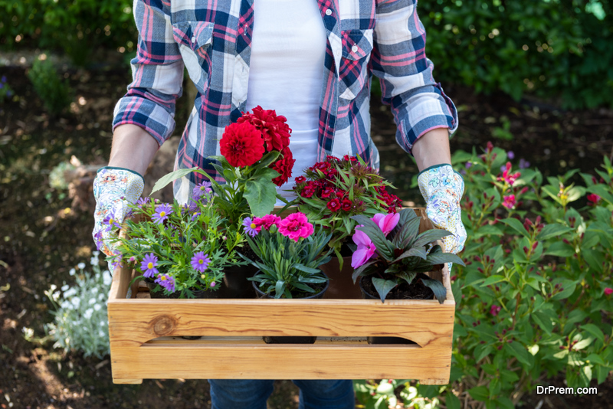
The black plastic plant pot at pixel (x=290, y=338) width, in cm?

11.0 centimeters.

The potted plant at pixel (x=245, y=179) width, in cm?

16.6 centimeters.

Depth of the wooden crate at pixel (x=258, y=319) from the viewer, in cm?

110.3 centimeters.

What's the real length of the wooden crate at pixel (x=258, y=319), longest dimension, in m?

0.442 meters.

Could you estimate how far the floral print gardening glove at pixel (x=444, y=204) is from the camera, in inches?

49.4 inches.

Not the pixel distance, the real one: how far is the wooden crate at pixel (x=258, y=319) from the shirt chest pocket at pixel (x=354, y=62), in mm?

455 millimeters.

